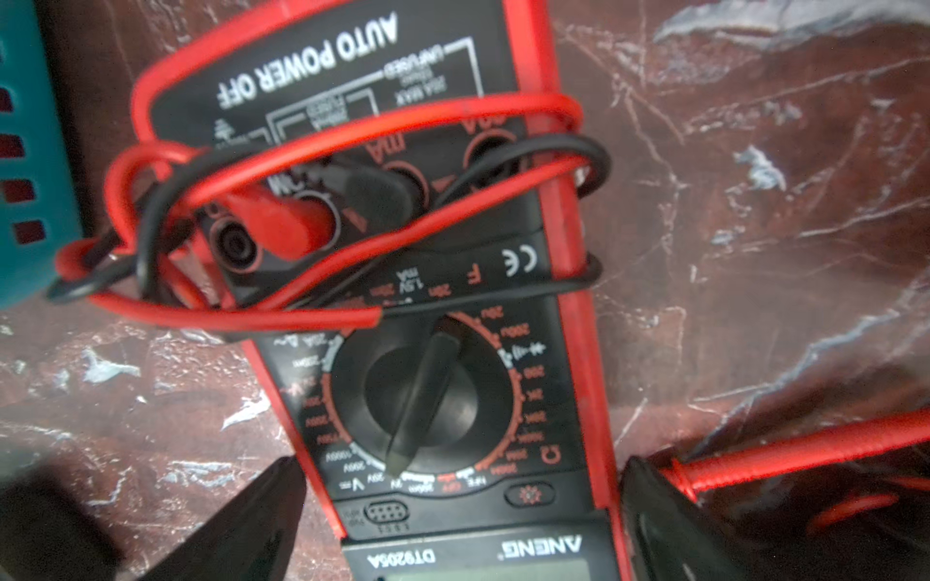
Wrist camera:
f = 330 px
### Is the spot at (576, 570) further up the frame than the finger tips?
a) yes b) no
b

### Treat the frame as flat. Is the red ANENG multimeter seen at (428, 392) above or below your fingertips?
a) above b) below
a

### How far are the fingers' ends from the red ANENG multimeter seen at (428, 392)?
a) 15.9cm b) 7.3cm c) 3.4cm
c

